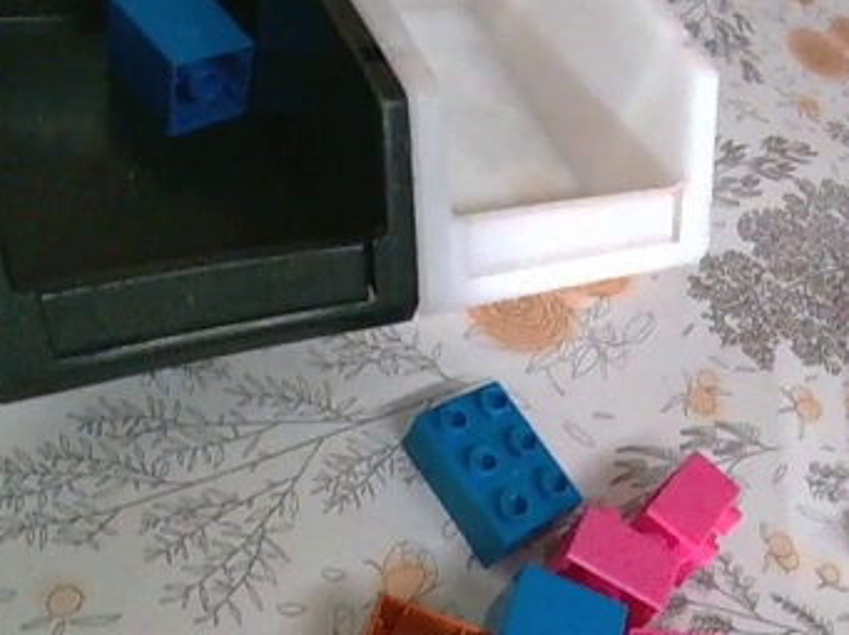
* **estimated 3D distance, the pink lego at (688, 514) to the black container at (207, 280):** 15.2 cm.
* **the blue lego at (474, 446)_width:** 3.5 cm.
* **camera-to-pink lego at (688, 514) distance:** 29.0 cm.
